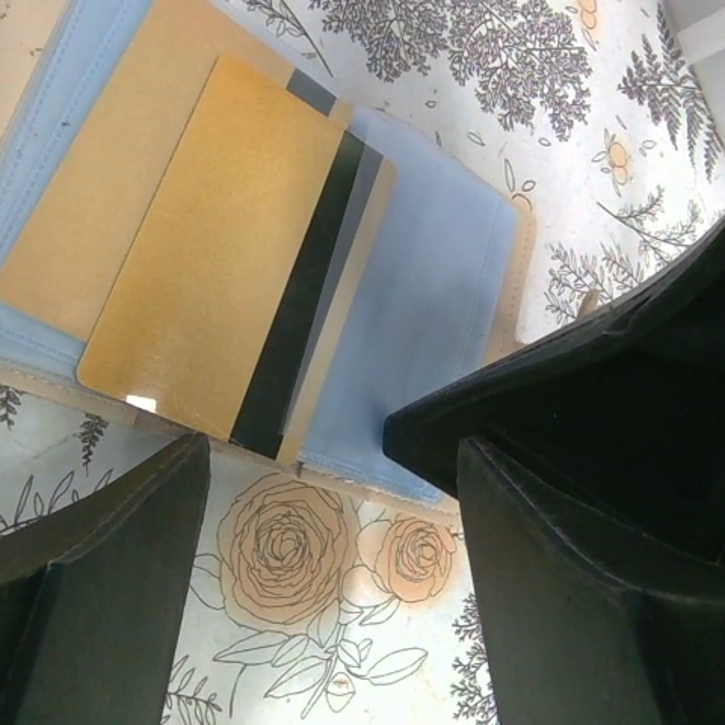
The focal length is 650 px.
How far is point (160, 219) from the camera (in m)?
0.144
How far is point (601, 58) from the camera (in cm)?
24.7
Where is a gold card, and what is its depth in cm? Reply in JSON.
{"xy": [188, 316], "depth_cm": 14.6}
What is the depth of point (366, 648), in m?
0.175
